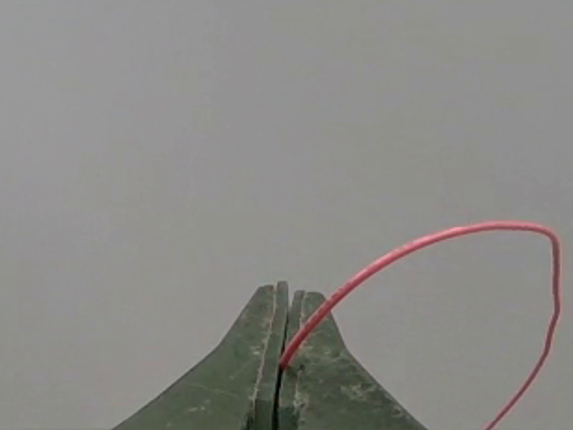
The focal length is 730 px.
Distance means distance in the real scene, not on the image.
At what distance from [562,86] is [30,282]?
1.314ft

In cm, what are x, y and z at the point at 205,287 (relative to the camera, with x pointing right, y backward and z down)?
(-5.8, -52.6, 5.2)

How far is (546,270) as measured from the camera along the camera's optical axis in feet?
1.593

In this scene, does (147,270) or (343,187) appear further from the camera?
(147,270)

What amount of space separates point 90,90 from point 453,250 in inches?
10.84

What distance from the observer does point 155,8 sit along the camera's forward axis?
0.496m

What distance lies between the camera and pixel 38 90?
0.523 meters

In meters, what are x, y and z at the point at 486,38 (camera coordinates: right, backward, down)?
(0.127, -0.457, -0.112)

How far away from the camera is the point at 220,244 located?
0.519 meters

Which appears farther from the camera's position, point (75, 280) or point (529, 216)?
point (75, 280)

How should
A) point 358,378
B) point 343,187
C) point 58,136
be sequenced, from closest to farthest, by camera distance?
point 358,378
point 343,187
point 58,136

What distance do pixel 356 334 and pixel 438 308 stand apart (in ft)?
0.199

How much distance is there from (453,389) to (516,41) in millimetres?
241

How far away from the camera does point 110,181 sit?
0.525 m

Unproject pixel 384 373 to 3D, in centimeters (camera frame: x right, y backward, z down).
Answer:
(7.0, -51.6, 11.3)

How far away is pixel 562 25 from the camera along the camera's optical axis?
17.60 inches

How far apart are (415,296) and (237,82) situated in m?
0.191

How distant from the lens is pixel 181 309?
1.747 ft

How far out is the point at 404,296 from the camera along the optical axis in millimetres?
505

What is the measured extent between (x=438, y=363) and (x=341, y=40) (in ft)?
0.763

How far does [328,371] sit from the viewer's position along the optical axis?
0.098 metres

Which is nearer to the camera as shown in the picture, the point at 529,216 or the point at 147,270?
the point at 529,216

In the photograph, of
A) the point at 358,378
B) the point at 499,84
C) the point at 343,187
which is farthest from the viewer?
the point at 343,187
